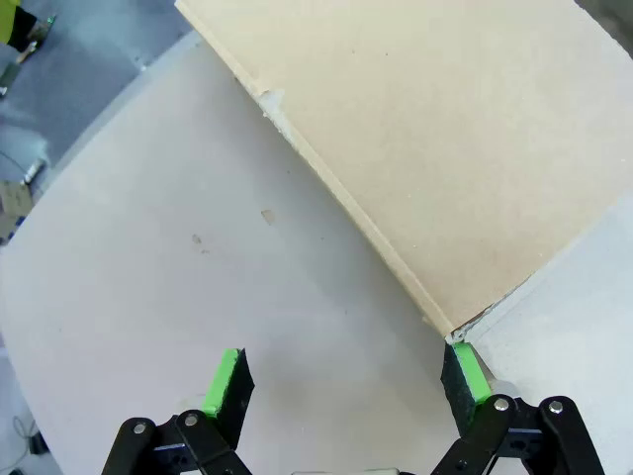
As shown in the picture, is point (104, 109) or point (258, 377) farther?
point (104, 109)

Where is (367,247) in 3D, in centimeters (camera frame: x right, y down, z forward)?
(3.5, 0.3, 24.4)

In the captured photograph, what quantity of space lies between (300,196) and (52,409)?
34.9 cm

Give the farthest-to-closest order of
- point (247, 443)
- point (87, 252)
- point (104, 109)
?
point (104, 109), point (87, 252), point (247, 443)

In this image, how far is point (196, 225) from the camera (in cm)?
27.1

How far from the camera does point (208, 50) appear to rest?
29.6 cm

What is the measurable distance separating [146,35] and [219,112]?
1.61 metres

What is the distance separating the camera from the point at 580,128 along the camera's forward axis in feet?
0.40

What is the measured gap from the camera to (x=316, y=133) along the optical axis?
148 mm

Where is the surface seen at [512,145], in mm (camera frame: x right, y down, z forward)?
(80, -40, 128)

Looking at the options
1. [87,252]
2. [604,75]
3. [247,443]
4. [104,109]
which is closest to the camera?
[604,75]

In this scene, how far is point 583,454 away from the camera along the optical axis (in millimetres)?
60

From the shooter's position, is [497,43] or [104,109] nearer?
[497,43]

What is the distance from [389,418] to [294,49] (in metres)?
0.23

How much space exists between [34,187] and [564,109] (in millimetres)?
2103

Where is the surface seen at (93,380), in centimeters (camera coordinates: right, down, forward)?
(-21.0, 13.0, 27.5)

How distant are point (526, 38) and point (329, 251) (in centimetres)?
18.2

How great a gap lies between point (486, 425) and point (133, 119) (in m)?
0.36

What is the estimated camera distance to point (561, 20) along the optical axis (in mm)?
130

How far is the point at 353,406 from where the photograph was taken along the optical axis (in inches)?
9.09

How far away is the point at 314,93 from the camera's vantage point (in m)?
0.15

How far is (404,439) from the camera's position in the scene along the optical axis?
0.22 meters

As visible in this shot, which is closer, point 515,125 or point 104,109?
point 515,125
